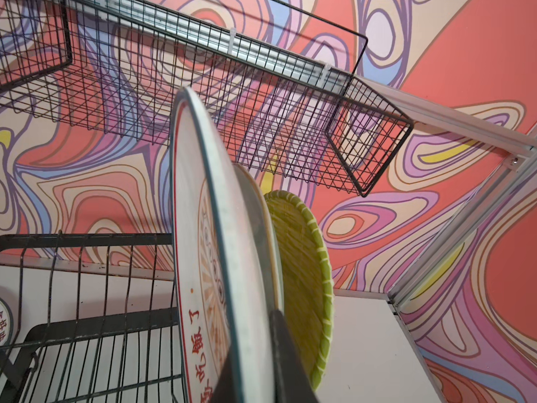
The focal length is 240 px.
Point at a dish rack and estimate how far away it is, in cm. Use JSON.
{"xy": [20, 31], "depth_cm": 31.8}
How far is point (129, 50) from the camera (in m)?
0.342
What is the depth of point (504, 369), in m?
0.458
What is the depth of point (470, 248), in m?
0.547
